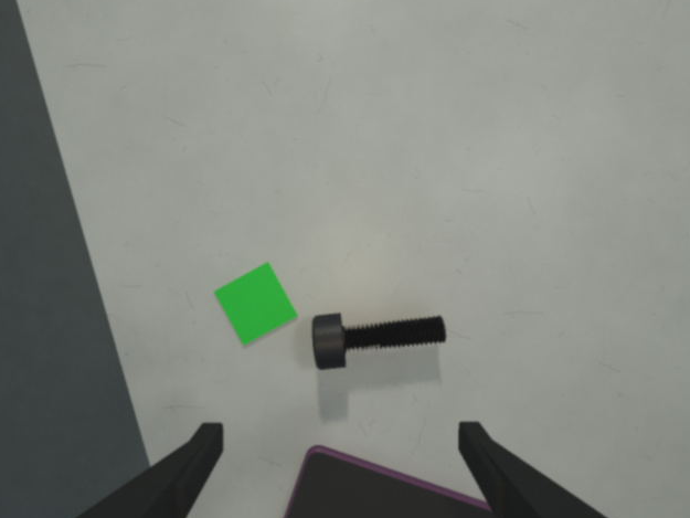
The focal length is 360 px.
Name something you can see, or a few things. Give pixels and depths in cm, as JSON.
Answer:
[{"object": "phone", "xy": [373, 495], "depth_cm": 26.8}, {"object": "tile", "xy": [255, 303], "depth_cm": 27.3}, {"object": "bolt", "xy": [369, 336], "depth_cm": 24.9}]

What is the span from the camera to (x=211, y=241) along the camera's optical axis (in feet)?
0.901

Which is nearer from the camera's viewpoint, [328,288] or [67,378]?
[328,288]

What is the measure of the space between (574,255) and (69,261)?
133.9cm

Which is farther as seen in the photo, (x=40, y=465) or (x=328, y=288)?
(x=40, y=465)

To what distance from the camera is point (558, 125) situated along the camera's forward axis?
10.71 inches

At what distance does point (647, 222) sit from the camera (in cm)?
27.3

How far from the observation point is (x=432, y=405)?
0.276 m

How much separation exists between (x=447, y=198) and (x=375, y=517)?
24.4 cm

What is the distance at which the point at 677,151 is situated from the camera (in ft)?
0.892

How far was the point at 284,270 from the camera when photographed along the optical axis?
275 mm

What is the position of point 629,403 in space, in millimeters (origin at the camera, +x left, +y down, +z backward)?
(-217, 110, -275)

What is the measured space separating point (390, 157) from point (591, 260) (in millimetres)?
171

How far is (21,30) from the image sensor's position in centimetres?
111.7

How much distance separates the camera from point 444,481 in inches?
10.88

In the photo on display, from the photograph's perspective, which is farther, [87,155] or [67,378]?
[67,378]

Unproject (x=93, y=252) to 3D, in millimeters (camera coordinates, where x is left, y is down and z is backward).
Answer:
(191, -5, -275)

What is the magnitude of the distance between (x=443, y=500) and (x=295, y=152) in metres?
0.282
